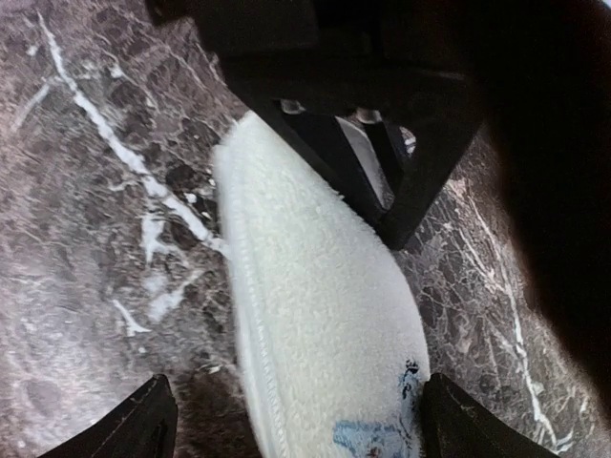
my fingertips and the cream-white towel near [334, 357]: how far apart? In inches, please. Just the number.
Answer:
0.9
